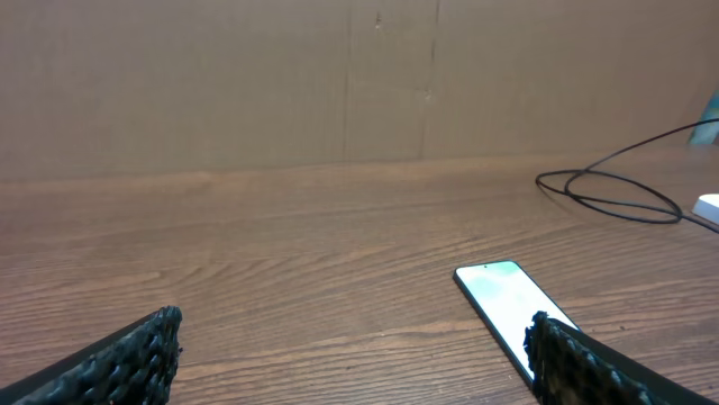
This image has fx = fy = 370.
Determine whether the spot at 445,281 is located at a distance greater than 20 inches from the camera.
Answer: No
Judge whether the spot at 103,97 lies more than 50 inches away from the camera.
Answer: No
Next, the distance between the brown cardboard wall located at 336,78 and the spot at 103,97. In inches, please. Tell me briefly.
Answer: The brown cardboard wall located at 336,78 and the spot at 103,97 are 13.0 inches apart.
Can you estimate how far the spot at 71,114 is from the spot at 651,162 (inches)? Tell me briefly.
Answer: From the spot at 651,162 to the spot at 71,114 it is 39.3 inches.
